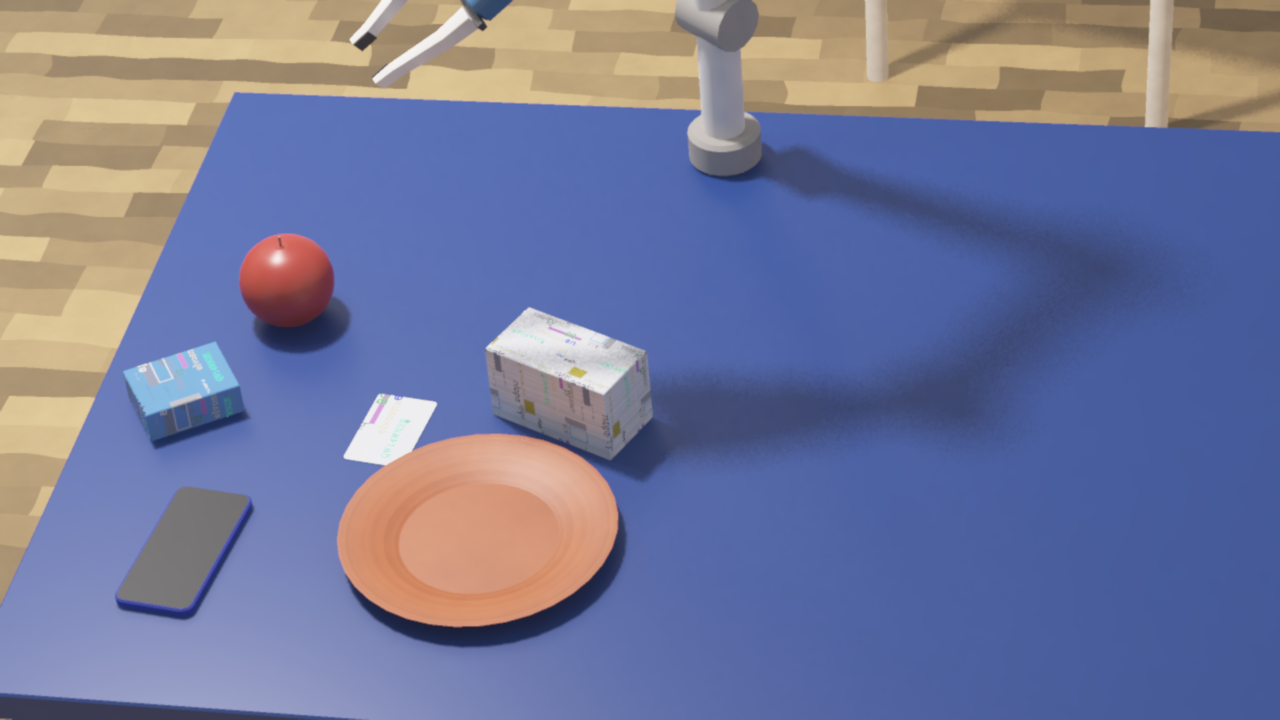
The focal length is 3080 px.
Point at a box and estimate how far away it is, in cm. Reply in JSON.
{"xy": [183, 391], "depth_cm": 263.3}
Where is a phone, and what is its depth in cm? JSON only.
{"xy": [184, 551], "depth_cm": 250.9}
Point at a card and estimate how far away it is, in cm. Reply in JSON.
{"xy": [390, 429], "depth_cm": 262.0}
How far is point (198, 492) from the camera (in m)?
2.563
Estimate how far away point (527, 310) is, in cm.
261.5
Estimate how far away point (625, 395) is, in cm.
255.6
